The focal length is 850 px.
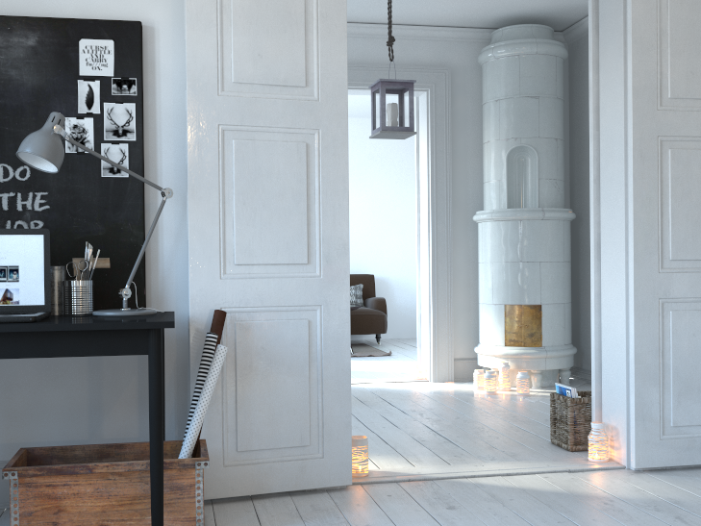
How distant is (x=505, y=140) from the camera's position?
646 cm

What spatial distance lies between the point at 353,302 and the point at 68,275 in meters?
7.07

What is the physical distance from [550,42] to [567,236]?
4.76ft

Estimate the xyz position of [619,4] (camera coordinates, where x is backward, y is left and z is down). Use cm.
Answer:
(-390, -122, -117)

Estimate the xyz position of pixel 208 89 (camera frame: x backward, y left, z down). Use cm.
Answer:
(-332, 55, -67)

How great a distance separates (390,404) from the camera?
5.73 metres

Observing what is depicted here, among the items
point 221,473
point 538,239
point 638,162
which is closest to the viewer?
point 221,473

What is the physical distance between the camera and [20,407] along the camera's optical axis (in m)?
3.33

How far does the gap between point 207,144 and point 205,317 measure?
2.21ft

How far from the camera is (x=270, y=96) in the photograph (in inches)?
134

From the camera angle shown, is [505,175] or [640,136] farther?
[505,175]

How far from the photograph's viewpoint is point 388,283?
10.9 metres

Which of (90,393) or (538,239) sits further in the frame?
(538,239)

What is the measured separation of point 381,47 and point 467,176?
1.23 meters

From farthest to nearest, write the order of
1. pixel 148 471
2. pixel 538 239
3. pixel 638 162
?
pixel 538 239 > pixel 638 162 > pixel 148 471

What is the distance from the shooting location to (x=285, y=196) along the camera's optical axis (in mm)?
3429

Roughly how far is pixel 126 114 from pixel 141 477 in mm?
1419

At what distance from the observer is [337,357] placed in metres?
3.50

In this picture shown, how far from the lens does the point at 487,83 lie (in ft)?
21.7

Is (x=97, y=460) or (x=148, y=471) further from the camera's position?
(x=97, y=460)

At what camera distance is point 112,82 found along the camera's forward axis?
3.35 metres

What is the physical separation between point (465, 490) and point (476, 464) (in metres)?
0.43

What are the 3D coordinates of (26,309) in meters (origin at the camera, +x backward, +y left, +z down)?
(-2.97, 1.14, 0.16)
